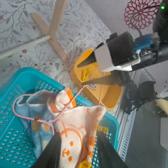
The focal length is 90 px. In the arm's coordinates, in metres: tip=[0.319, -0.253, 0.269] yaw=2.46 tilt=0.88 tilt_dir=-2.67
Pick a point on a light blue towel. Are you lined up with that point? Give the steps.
Light blue towel: pixel (35, 116)
Going straight down, the gripper lands at: (52, 123)
Offset right in the picture ≈ -0.042 m
Offset up in the picture ≈ 0.017 m
Picture right, in the arm's axes = (cos(yaw), sin(yaw)) = (cos(2.46), sin(2.46)) = (-0.777, 0.630)
Picture up, in the arm's axes = (-sin(yaw), cos(yaw)) = (-0.630, -0.777)
Move = offset right × picture right + offset up × picture up = -0.042 × (-0.777, 0.630) + 0.017 × (-0.630, -0.777) = (0.022, -0.040) m
Goal = tip + move = (0.319, -0.253) + (0.022, -0.040) = (0.341, -0.293) m
Length of the move = √(0.022² + (-0.040)²) = 0.046 m
Lined up (within 0.02 m)? 0.046 ≥ 0.02, so no
